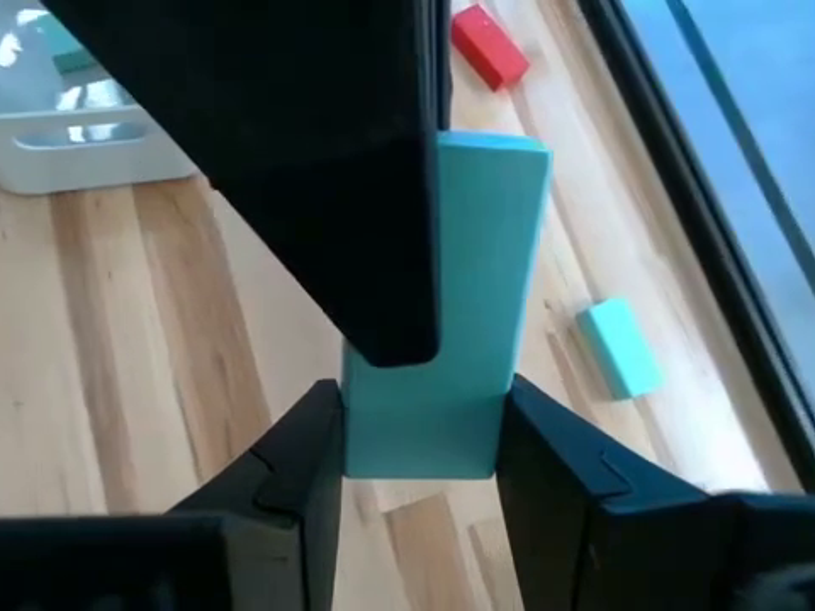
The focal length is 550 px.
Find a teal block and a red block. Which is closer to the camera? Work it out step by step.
Teal block: pixel (612, 336), depth ~ 34.4 cm
Red block: pixel (483, 43), depth ~ 39.1 cm
Comparison: 34.4 < 39.1
Closer to the camera: teal block
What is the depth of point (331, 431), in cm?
8.3
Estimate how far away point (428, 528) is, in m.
0.302
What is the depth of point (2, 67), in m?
0.320
